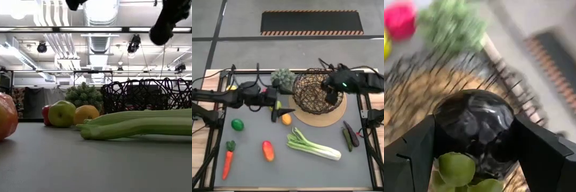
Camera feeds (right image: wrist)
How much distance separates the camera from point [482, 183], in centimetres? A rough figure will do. 9 centimetres.
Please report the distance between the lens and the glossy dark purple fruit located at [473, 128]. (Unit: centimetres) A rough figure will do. 9 centimetres or so.
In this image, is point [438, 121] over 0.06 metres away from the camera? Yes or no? yes
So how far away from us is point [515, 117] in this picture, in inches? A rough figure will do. 4 inches or so.
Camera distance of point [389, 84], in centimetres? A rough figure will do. About 27 centimetres.
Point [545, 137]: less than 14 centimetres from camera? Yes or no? yes
